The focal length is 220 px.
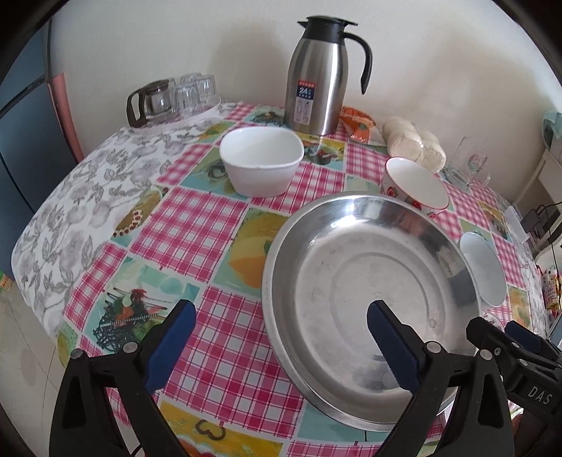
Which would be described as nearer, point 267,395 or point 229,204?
point 267,395

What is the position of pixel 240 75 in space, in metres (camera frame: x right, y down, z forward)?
(-0.116, -0.482, 0.483)

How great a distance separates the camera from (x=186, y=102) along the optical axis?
407mm

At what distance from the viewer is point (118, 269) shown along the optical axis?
20.9 cm

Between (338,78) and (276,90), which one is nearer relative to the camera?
(338,78)

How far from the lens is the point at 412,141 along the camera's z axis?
347 millimetres

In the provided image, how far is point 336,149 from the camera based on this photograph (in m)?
0.390

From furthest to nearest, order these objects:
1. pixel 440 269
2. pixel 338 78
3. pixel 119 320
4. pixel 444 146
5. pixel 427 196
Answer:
pixel 444 146 → pixel 338 78 → pixel 427 196 → pixel 440 269 → pixel 119 320

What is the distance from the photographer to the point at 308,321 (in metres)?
0.171

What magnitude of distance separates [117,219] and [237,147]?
213 millimetres

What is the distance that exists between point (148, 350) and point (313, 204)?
182 millimetres

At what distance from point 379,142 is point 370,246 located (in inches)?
12.44

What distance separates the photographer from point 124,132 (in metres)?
0.429

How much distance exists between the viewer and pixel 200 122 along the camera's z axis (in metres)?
0.436

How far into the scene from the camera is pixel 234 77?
0.489 m

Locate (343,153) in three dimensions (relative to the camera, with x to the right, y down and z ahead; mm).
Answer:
(123, -172, 384)

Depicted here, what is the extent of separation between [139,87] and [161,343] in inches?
36.38

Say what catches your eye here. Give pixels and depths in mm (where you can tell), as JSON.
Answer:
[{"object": "white square bowl", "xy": [261, 159], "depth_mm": 331}, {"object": "wide steel dish", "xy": [368, 298]}, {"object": "steel thermos jug", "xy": [317, 77], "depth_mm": 322}]
